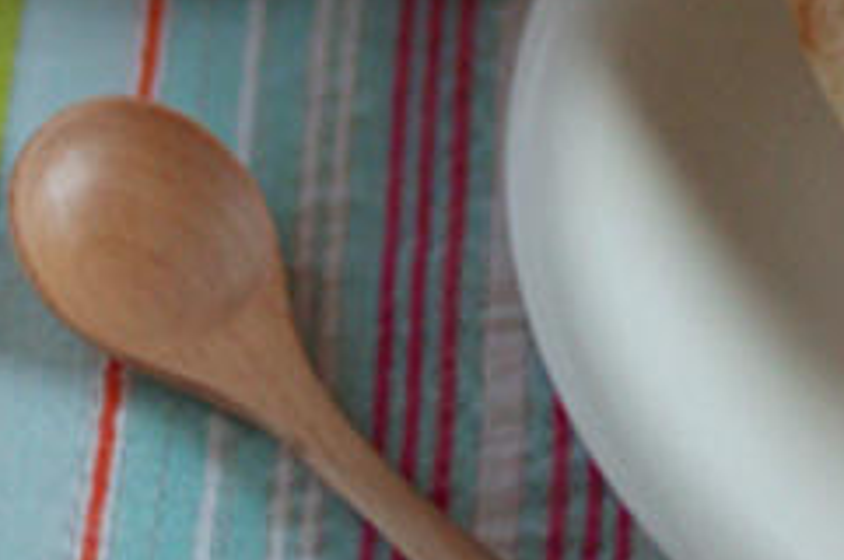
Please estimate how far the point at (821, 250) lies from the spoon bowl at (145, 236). 83 mm
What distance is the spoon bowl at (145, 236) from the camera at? 551 mm
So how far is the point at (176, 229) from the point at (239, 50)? 39 mm
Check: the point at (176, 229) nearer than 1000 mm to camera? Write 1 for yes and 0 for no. 1
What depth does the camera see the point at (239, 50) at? 586 mm
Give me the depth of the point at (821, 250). 540 mm
